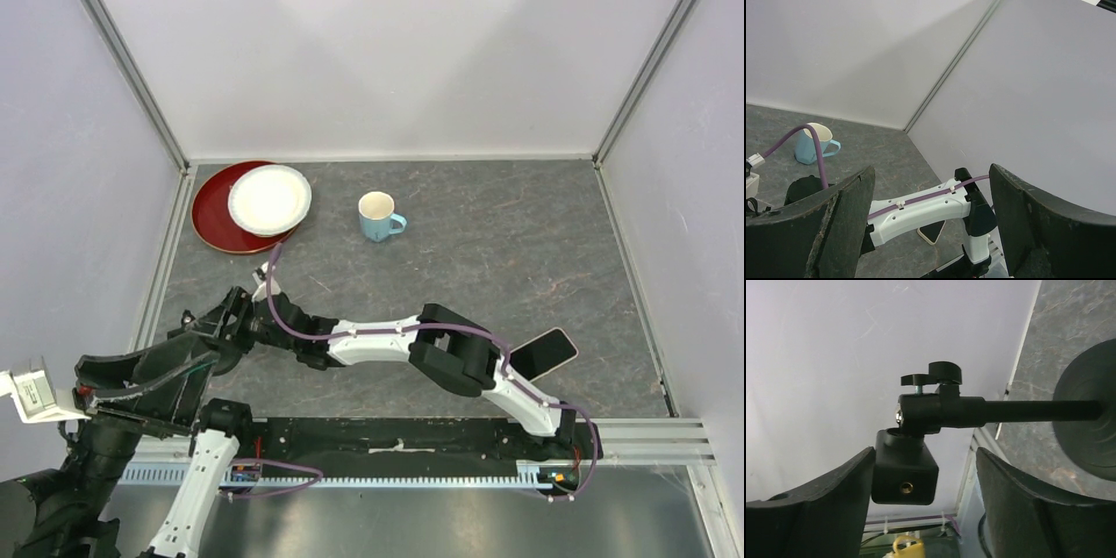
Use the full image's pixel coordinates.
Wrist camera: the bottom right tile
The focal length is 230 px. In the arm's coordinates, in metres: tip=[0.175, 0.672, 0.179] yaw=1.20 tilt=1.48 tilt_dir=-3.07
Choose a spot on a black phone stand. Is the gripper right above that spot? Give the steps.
Black phone stand: at (905, 477)
Going straight down, the gripper lands at: (926, 451)
Gap right in the picture ≈ 0.024 m (measured parallel to the ground, though from here the point appears left of the landing spot)
Gap up in the picture ≈ -0.017 m
Picture right, in the arm's axes = (cos(yaw), sin(yaw)) = (cos(1.20), sin(1.20)) = (0.362, 0.932)
Picture up, in the arm's axes = (-sin(yaw), cos(yaw)) = (-0.932, 0.362)
Move = gap right · picture right + gap up · picture up = 0.024 · (0.362, 0.932) + (-0.017) · (-0.932, 0.362) = (0.025, 0.016) m
Target = tip + move = (0.175, 0.672) + (0.025, 0.016) = (0.200, 0.688) m
Length of the move = √(0.025² + 0.016²) = 0.030 m
Lined up (within 0.02 m)? 0.030 ≥ 0.02, so no
